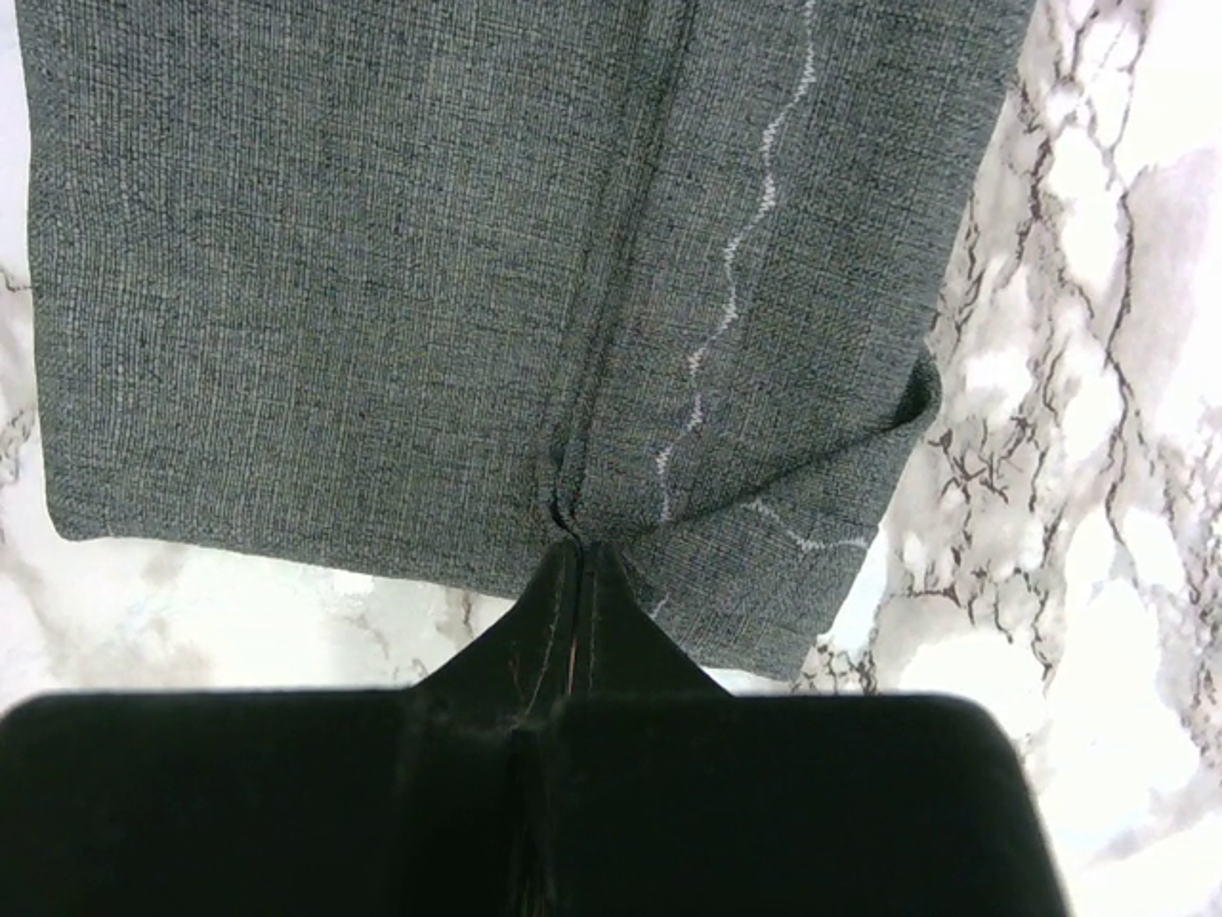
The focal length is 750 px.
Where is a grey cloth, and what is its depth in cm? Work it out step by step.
Location: (417, 291)
Endpoints: (37, 338), (921, 338)
Apparent size = 921 − 37 = 884 px
Real size ≈ 17.5 cm
Depth = focal length × real size / apparent size = 750 × 17.5 / 884 = 14.8 cm
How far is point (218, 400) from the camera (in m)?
0.15
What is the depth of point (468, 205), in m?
0.14
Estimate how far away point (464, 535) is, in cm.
16.8
